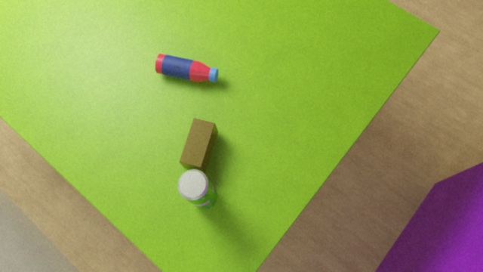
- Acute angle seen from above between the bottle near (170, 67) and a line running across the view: 15°
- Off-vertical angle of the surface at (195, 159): 90°
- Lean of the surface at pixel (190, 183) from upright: 90°
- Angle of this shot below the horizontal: 71°
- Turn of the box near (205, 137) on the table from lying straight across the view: 75°
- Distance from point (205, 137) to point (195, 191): 14.7 cm
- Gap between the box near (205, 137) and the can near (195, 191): 2.1 cm
